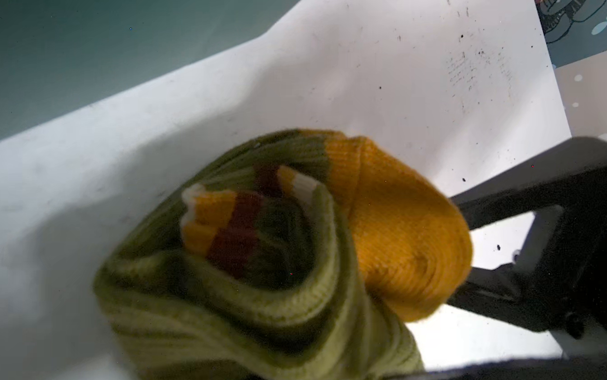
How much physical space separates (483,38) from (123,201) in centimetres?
30.7

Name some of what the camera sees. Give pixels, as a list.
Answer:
- socks (285, 275)

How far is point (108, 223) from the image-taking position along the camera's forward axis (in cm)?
8.6

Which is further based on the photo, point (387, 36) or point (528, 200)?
point (387, 36)

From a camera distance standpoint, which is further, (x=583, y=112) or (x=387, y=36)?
(x=583, y=112)

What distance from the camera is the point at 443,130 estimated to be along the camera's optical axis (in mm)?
213

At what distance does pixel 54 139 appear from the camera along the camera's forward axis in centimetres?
8.0

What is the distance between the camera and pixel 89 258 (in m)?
0.083

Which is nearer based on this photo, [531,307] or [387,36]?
[531,307]

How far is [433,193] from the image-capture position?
3.63 inches

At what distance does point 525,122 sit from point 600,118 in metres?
0.230

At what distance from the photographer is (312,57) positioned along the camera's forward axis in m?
0.144

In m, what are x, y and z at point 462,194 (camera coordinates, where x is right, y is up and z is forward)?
(0.054, -0.002, 0.104)

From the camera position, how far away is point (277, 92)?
5.05 inches

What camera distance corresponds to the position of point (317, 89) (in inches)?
5.65

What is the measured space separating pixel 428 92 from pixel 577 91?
0.391 metres

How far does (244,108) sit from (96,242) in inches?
2.57

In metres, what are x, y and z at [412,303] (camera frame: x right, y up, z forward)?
(0.034, -0.034, 0.096)
